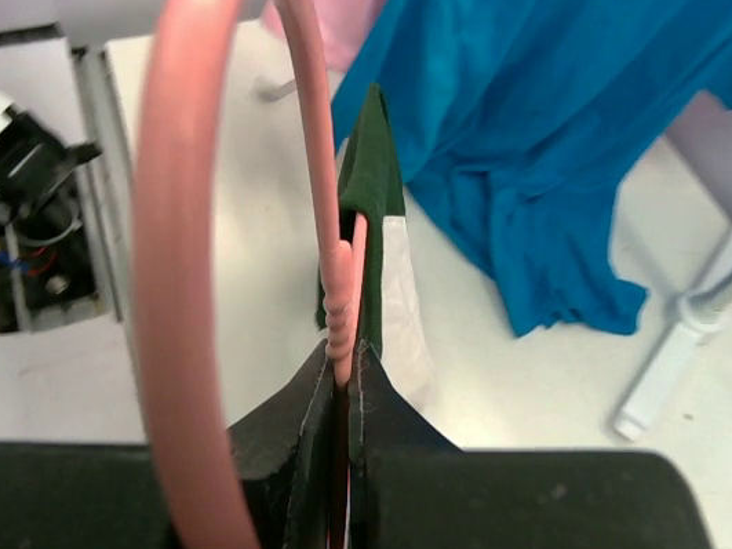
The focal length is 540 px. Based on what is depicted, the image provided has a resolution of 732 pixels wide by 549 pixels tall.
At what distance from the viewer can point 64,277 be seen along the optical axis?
1.808ft

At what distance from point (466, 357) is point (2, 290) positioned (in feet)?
1.580

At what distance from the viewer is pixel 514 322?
57.5cm

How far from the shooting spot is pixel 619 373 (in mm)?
578

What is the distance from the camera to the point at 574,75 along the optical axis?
522mm

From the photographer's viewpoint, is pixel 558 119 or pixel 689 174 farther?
pixel 689 174

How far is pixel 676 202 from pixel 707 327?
201 millimetres

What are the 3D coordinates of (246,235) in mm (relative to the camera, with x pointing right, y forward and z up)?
(-136, 613, 44)

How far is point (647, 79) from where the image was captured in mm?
552

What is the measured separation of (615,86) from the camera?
56.9 cm

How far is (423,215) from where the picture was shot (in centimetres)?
65.3

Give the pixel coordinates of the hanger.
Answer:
(177,226)

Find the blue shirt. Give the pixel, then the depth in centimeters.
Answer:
(549, 130), 58.2 centimeters

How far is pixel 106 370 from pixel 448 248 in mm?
386

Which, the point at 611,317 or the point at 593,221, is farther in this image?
the point at 593,221

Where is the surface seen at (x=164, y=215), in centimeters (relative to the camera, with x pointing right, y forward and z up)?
(-1.7, 4.7, 0.5)

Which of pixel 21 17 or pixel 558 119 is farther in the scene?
pixel 21 17

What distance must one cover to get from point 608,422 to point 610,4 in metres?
0.395

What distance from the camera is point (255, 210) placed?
2.068ft
